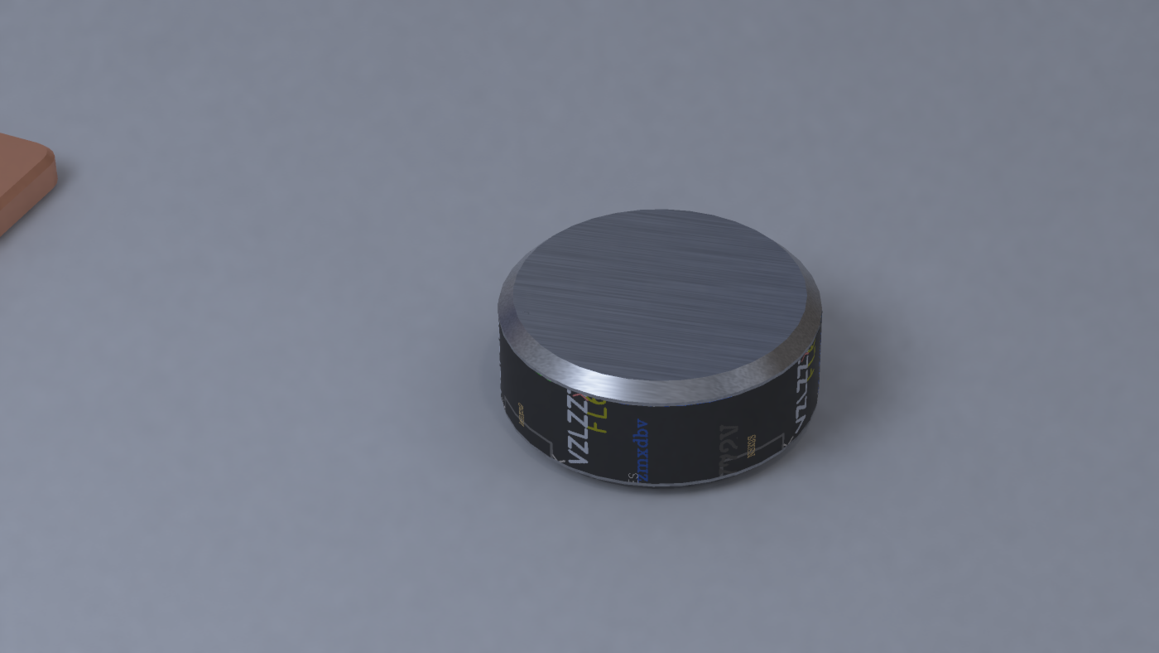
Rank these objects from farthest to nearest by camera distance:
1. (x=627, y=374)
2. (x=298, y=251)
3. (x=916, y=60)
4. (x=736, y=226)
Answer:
(x=916, y=60), (x=298, y=251), (x=736, y=226), (x=627, y=374)

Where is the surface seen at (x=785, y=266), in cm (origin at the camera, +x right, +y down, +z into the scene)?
(5.4, -1.6, 82.8)

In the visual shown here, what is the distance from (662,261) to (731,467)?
0.06 meters

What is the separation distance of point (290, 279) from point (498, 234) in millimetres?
62

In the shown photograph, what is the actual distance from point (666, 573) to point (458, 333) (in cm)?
11.6

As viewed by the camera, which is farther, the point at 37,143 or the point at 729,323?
the point at 37,143

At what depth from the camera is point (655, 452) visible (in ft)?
2.62

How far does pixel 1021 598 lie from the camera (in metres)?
0.77

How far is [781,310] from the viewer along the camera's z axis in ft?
2.67

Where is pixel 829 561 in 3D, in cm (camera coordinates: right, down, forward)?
(6.3, 5.9, 78.5)

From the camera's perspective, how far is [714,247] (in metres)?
0.84

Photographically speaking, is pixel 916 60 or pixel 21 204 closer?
pixel 21 204

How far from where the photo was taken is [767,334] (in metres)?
0.80

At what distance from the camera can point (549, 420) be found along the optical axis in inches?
31.70

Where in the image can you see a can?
(660,348)

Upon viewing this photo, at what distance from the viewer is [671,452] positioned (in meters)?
0.80

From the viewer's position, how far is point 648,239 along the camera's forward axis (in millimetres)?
839

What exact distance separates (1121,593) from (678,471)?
11.6cm
